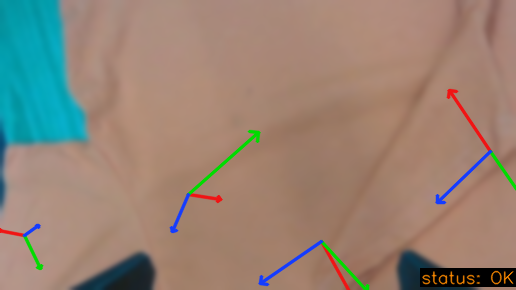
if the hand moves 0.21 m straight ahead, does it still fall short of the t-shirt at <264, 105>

no

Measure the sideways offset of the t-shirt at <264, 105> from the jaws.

left 0.010 m

